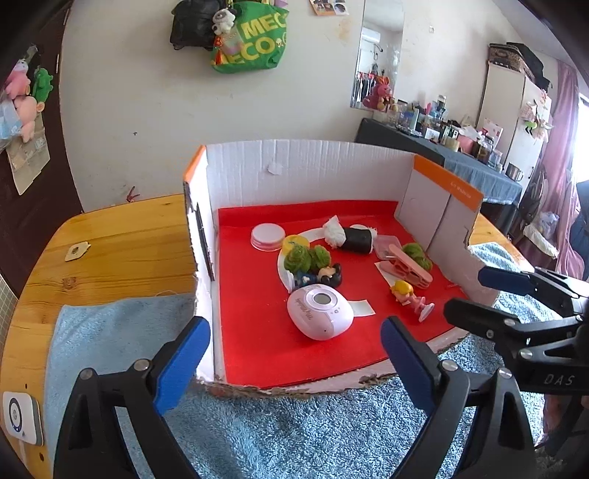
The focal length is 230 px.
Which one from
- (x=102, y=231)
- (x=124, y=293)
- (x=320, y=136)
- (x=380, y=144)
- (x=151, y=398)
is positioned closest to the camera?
(x=151, y=398)

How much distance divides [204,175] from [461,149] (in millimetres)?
1562

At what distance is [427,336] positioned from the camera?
17.0 centimetres

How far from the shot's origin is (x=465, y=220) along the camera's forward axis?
20.0 cm

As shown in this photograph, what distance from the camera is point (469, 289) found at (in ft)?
0.645

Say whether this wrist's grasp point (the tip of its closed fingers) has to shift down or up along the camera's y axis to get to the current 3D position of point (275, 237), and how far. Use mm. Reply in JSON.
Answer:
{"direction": "up", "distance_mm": 55}

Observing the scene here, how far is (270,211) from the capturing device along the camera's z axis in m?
0.273

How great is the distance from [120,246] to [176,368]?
0.267 meters

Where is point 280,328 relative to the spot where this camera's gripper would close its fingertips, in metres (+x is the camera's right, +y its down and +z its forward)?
(-0.011, 0.024, 0.046)

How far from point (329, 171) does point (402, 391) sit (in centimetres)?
24.9

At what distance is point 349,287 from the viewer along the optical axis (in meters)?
0.216

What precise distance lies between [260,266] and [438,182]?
0.776ft

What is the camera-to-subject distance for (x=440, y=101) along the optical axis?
3.248ft

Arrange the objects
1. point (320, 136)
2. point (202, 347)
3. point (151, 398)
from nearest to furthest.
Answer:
point (151, 398) → point (202, 347) → point (320, 136)

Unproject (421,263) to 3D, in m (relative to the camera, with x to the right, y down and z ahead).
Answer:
(0.139, 0.009, 0.220)

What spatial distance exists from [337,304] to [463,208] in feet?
0.609

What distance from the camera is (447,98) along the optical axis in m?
1.050

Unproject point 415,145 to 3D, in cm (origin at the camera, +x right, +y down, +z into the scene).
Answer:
(53.0, -48.3, 80.3)

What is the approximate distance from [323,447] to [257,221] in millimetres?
246

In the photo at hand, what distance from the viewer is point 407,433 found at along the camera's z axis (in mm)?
113

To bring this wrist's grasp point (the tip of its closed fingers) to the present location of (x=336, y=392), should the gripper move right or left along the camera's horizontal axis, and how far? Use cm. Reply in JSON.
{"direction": "right", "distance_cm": 2.3}

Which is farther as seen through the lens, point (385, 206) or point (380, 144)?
point (380, 144)

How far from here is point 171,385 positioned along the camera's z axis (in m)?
0.063

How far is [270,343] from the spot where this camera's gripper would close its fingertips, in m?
0.051

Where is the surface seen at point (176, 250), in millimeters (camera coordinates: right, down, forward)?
(-143, -6, 248)

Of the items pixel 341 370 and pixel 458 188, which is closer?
pixel 341 370

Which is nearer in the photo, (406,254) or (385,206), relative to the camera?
(406,254)
